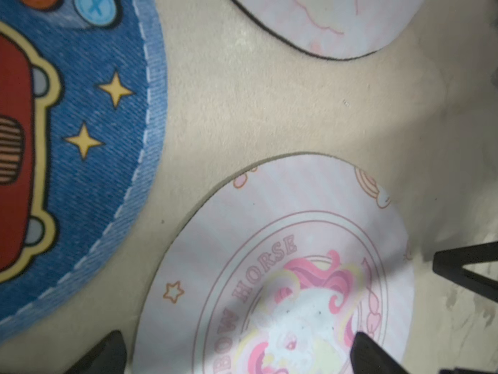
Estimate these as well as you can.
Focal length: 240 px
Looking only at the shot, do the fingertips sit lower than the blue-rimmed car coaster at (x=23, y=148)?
Yes.
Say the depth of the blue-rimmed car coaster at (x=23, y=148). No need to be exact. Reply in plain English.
3 inches or so.
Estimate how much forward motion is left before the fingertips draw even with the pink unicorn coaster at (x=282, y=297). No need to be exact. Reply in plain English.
About 1 inch.
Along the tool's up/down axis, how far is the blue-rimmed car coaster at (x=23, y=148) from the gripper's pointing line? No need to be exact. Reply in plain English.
3 inches up in the wrist view.
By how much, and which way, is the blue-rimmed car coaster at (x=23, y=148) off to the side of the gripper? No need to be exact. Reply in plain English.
Approximately 3 inches left.
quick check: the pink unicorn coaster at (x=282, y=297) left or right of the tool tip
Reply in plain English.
Going by the photo, right.
